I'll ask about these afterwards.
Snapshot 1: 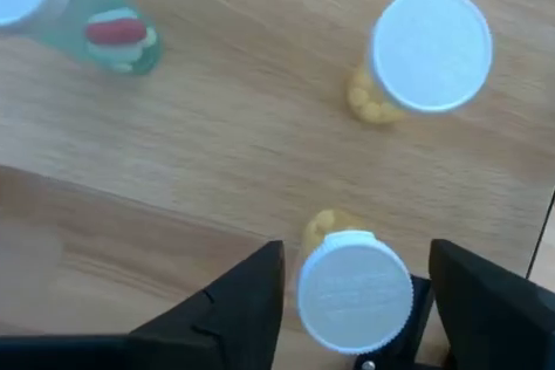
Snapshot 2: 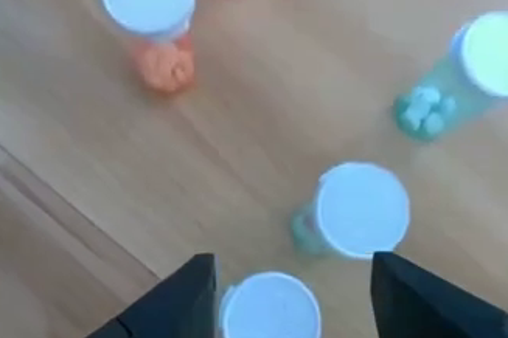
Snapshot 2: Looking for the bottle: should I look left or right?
Right
